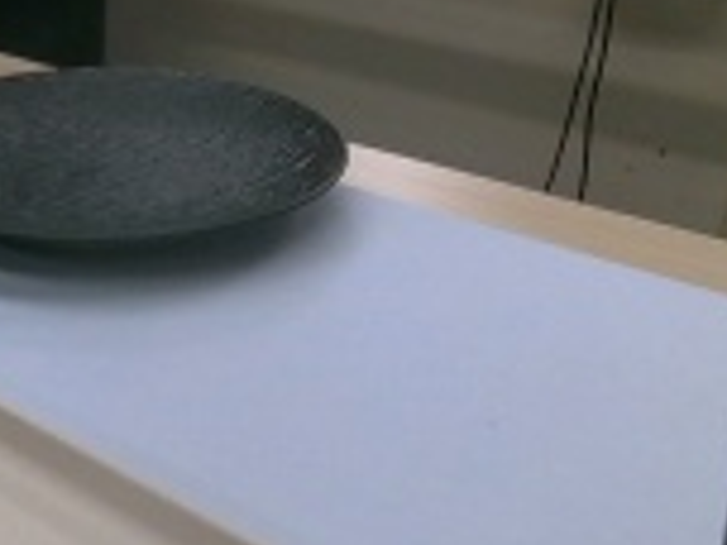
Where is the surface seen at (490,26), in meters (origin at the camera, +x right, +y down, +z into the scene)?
(0.162, -0.336, 1.546)

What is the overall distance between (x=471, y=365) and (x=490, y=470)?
56mm

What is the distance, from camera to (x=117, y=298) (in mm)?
364

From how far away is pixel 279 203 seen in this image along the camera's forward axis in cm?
41.2

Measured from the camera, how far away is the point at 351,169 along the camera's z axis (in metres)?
0.556

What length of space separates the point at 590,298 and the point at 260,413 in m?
0.146

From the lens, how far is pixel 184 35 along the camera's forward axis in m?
1.764

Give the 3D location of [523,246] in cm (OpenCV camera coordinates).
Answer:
(6.0, -0.9, 43.8)

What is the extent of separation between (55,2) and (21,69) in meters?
0.572

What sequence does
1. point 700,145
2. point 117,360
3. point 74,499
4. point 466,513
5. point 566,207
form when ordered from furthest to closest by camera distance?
point 700,145 > point 566,207 > point 117,360 > point 466,513 > point 74,499

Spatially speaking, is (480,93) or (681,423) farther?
(480,93)

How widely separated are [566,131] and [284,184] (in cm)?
116.8

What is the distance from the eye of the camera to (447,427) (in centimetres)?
31.9

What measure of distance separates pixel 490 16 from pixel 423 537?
134.4 centimetres

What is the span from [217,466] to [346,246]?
154mm

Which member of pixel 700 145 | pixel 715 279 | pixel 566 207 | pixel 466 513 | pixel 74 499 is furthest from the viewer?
pixel 700 145

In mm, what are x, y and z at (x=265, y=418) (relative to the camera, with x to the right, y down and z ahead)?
(-29, 43, 309)

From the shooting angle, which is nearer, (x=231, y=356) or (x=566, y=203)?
(x=231, y=356)

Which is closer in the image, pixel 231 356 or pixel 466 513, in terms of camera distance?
pixel 466 513

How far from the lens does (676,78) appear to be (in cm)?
147.4

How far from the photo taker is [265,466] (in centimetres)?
28.9

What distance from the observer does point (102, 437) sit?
0.951 feet

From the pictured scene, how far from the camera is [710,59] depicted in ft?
4.764
